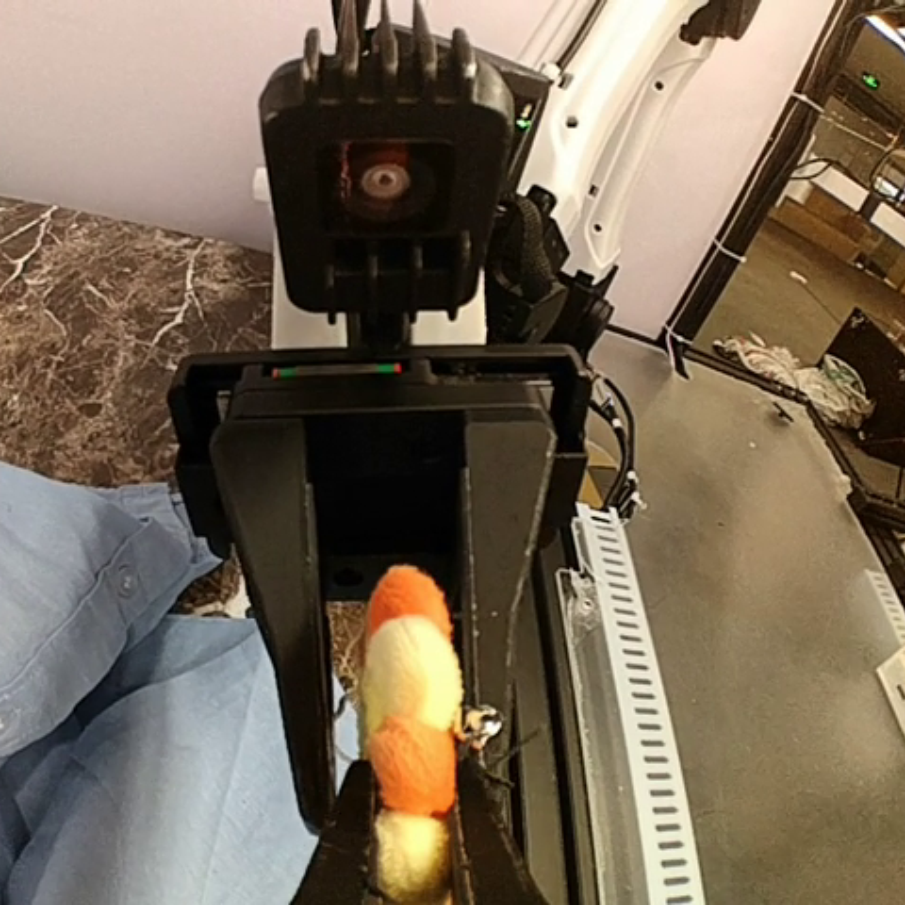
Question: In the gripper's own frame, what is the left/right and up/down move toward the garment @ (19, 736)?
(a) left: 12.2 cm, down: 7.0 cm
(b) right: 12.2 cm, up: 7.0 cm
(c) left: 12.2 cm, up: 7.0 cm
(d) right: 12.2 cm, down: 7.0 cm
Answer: (a)

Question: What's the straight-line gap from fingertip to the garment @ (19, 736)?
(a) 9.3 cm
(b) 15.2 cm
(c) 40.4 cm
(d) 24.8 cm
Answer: (b)

